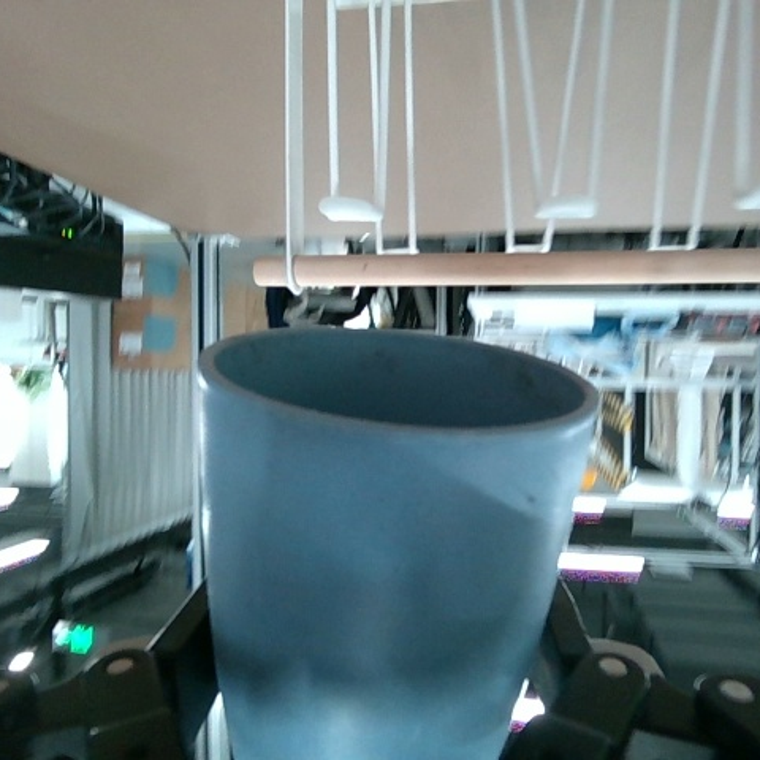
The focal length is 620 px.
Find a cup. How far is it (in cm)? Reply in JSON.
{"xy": [393, 540], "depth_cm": 9.2}
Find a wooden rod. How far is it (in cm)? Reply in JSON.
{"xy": [623, 265], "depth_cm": 25.3}
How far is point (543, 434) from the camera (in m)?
0.093
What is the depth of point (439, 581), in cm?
9.5
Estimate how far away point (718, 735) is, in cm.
9.8
